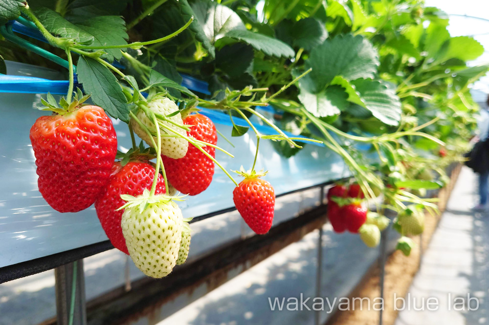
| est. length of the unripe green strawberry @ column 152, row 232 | 4 centimeters |
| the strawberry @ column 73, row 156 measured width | 4 centimeters |
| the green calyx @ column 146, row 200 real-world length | 3 centimeters |
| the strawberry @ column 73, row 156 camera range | 16 centimeters |
